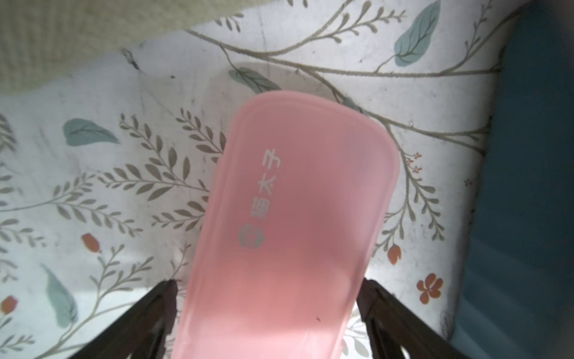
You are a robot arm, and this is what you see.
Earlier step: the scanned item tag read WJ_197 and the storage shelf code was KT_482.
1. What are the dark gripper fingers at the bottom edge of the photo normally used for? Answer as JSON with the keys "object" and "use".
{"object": "gripper fingers", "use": "grasping and holding objects"}
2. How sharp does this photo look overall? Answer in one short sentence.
The photo looks soft and slightly blurry.
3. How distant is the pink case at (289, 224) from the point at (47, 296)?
4.7 inches.
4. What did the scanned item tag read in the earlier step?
WJ_197
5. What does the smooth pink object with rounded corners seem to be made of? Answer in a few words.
Smooth plastic
